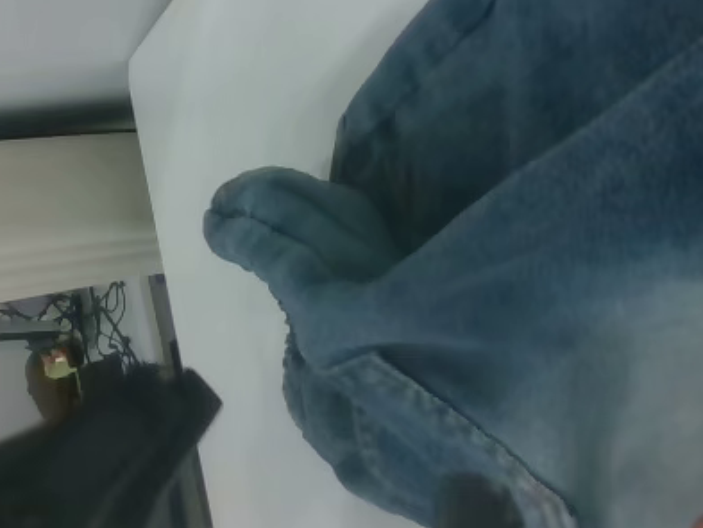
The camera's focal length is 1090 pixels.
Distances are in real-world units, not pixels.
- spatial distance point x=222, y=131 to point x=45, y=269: 11.3 in
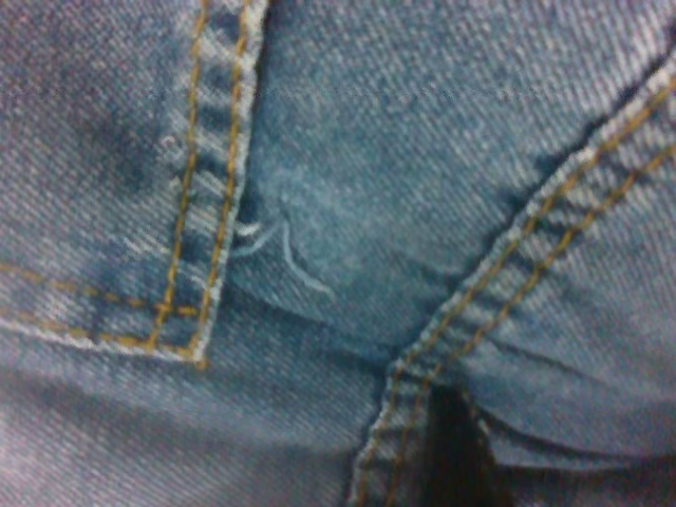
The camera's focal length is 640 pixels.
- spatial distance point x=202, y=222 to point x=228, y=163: 0.4 in
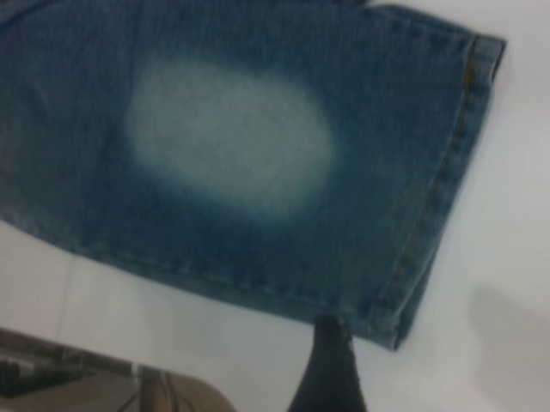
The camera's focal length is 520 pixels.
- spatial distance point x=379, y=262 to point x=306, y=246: 1.9 in
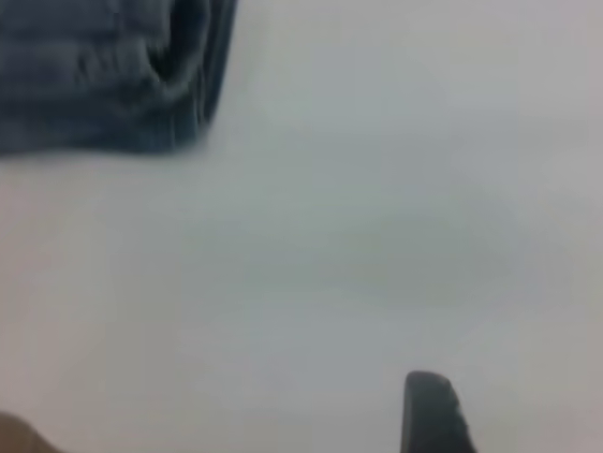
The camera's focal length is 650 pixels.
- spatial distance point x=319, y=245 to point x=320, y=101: 4.4 in
